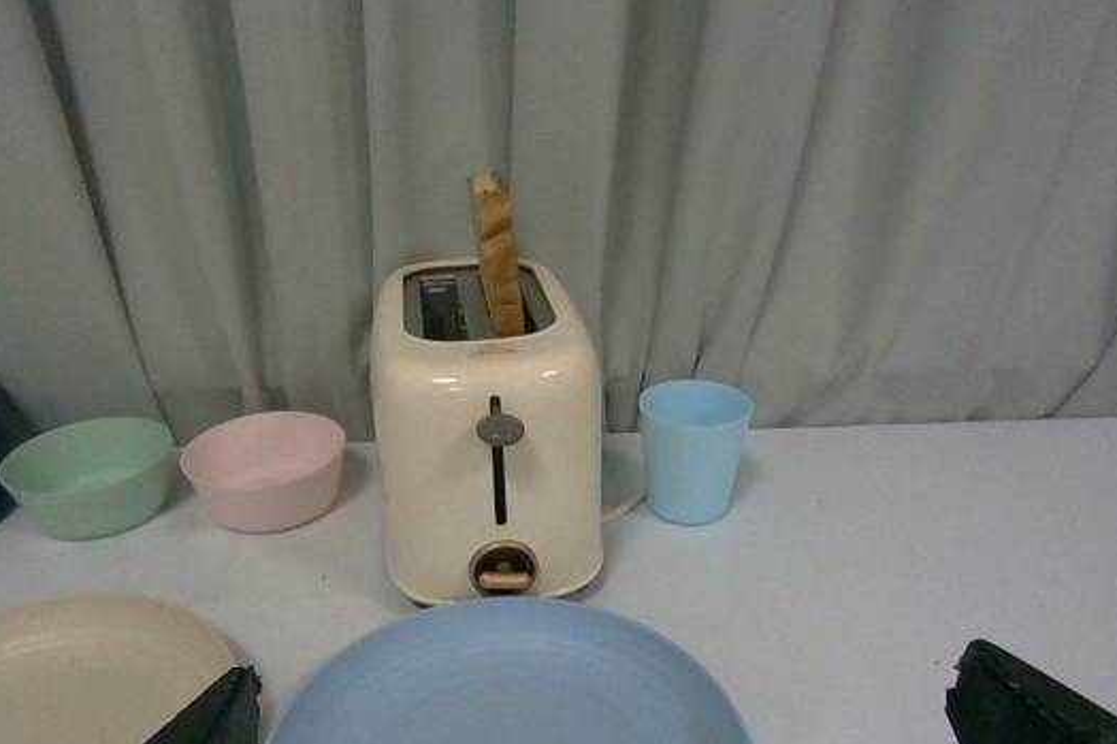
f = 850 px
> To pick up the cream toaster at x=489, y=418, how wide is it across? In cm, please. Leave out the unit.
12.4
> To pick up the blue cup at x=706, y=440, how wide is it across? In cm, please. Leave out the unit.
6.6
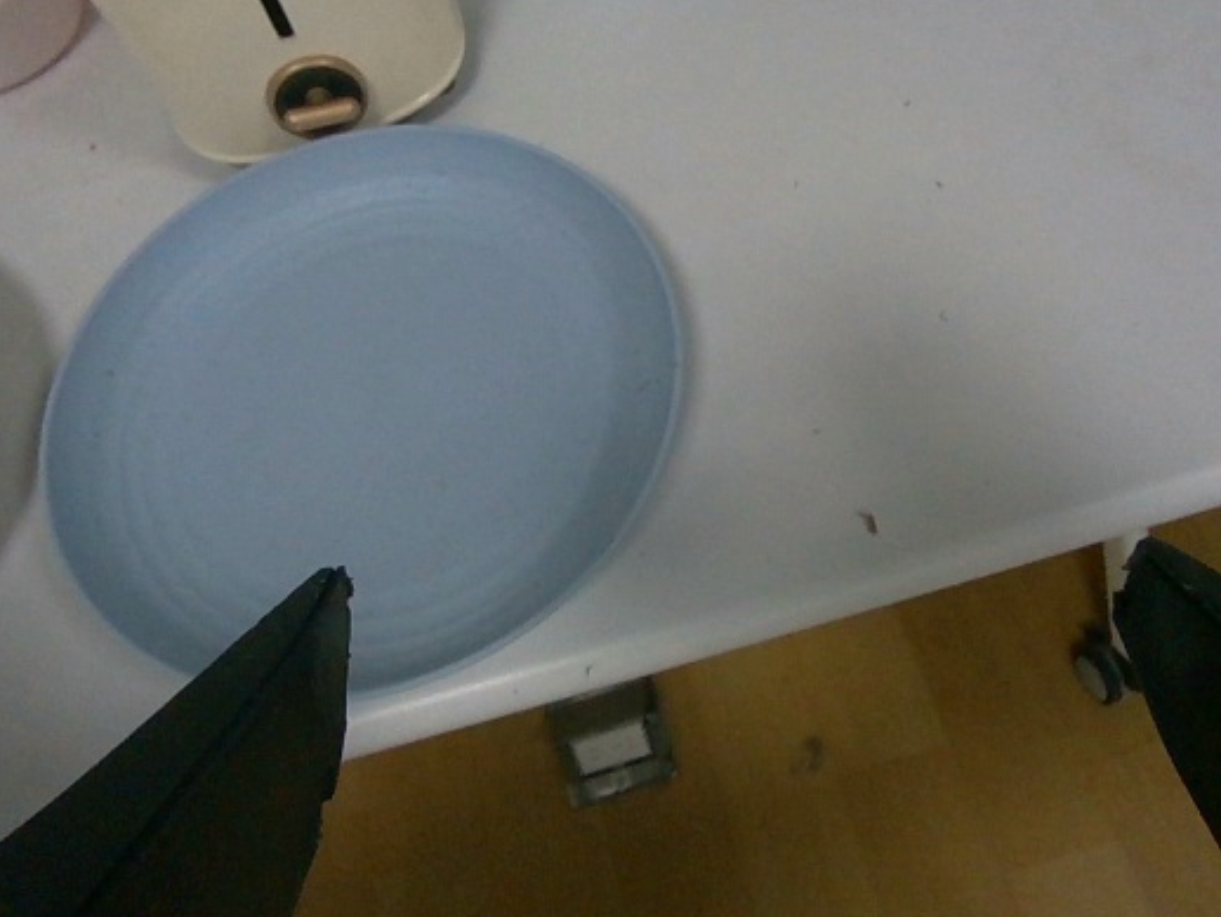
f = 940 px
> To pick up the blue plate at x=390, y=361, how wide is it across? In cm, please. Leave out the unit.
22.1
